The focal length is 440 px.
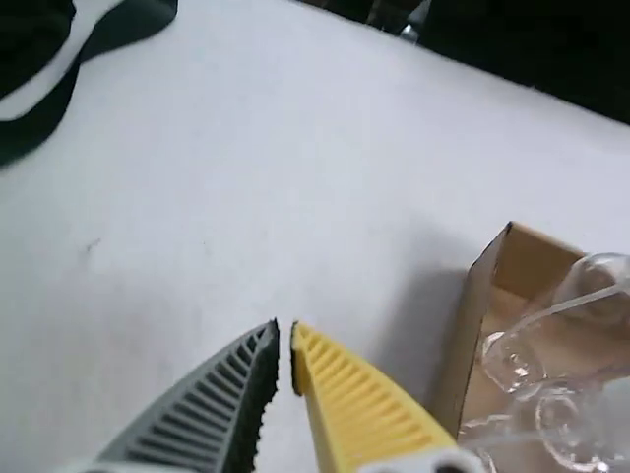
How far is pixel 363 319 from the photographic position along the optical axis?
0.253 meters

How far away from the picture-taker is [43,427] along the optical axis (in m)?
0.197

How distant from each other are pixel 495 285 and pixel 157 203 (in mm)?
217

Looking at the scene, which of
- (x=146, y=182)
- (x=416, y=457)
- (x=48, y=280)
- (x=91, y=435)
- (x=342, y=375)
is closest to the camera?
(x=416, y=457)

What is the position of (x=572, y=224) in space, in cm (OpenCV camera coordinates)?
(18.6, -1.0, 32.5)

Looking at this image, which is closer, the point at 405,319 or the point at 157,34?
the point at 405,319

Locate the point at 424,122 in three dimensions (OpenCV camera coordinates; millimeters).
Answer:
(89, -94, 365)

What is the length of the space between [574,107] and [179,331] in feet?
1.310

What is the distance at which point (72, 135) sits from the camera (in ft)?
0.970

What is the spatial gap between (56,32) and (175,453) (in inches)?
13.61

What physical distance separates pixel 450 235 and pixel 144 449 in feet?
0.837

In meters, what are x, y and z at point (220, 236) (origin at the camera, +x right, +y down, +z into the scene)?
(-0.059, -0.001, 0.270)

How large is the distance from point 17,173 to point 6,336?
0.107 m

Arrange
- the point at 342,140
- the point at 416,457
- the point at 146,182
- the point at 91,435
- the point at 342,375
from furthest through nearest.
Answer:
the point at 342,140, the point at 146,182, the point at 91,435, the point at 342,375, the point at 416,457

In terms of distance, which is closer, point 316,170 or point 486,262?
point 486,262

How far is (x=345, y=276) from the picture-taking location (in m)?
0.268

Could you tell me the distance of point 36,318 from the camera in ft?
0.734

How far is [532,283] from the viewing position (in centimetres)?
27.2

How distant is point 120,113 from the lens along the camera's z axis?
314 millimetres

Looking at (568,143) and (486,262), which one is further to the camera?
(568,143)

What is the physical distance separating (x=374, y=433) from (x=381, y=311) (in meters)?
0.174

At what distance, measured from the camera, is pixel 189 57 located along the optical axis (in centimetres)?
36.3

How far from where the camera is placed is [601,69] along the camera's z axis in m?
0.512
